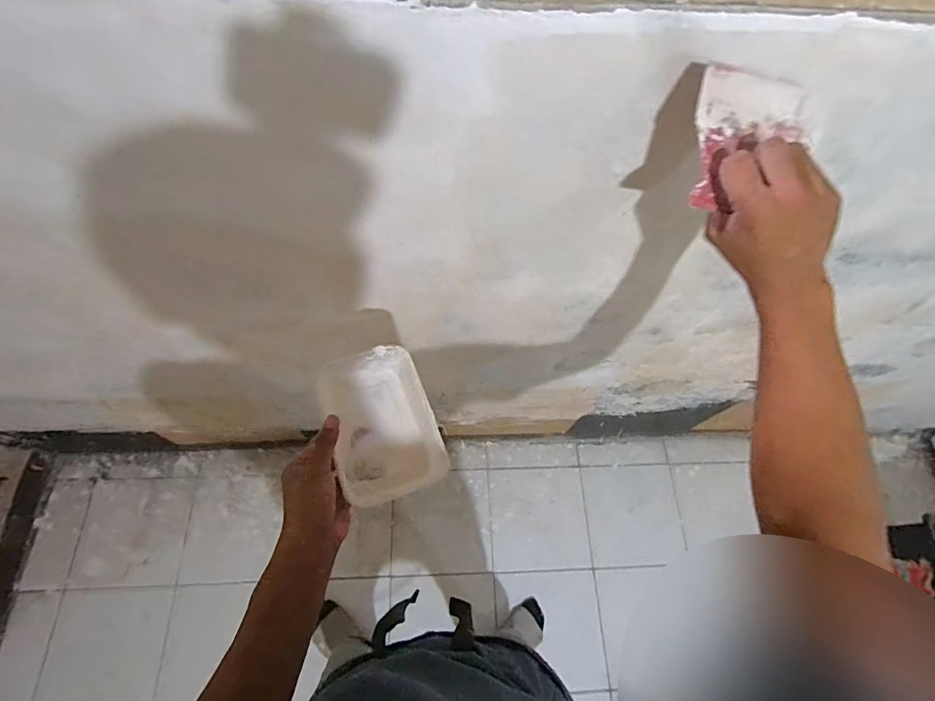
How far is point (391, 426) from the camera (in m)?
0.523
